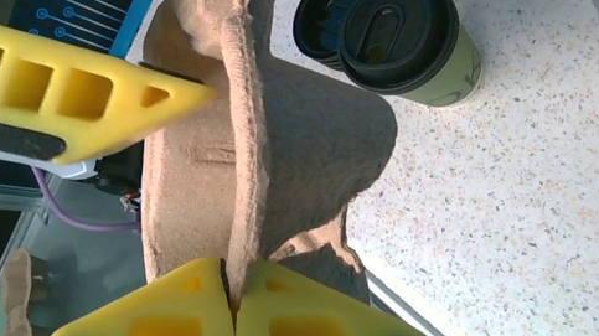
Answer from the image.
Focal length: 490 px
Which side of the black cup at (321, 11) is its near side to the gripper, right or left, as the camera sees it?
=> left
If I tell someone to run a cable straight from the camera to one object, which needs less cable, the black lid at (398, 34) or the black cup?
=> the black lid
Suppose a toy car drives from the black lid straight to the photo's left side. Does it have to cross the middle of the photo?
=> yes
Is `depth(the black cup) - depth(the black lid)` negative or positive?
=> positive
